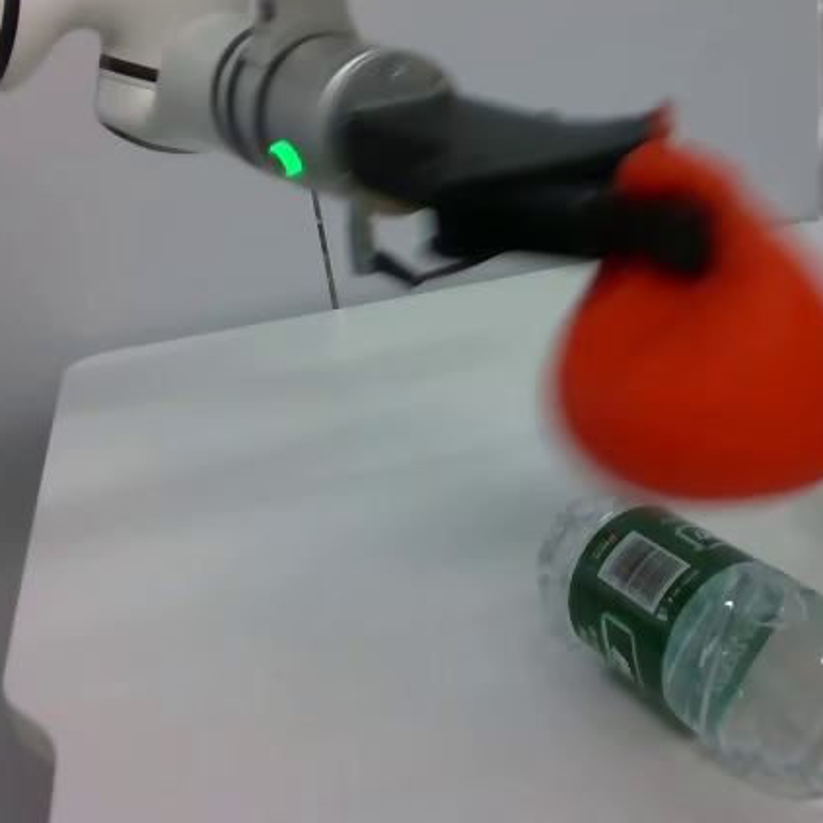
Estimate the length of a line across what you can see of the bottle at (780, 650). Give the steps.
Actual size ≈ 6.2 cm
Edges: (706, 750), (822, 596)
Size in the image = sqrt((822 - 706)^2 + (750 - 596)^2) = 193 px
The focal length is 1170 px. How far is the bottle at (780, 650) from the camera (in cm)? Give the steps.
Depth = focal length * actual size / size in the image = 1170 * 6.2 / 193 = 37.6 cm
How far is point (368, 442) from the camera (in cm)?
65.8
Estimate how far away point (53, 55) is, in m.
0.757
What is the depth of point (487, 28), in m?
0.836
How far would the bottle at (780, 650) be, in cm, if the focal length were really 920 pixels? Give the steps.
Depth = focal length * actual size / size in the image = 920 * 6.2 / 193 = 29.6 cm
